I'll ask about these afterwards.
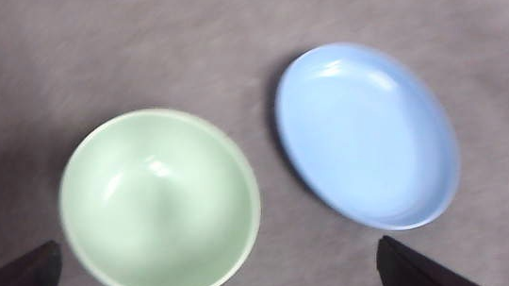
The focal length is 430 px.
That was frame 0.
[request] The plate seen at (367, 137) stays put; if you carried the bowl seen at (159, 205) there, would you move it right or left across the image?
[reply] right
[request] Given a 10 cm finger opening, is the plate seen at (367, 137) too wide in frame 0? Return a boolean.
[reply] true
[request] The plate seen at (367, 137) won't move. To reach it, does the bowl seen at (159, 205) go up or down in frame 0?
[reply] up
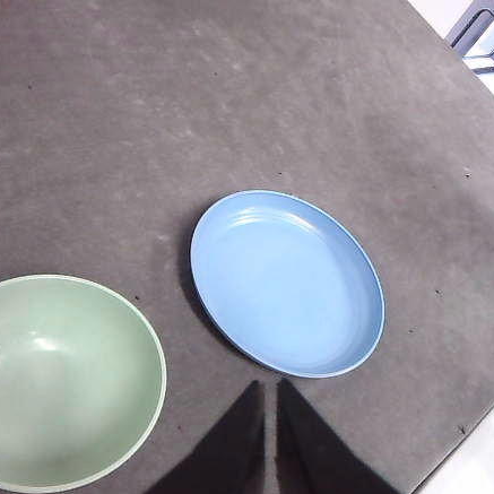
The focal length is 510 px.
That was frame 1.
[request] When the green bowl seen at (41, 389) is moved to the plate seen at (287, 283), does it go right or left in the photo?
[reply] right
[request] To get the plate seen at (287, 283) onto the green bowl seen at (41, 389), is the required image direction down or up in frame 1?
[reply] down
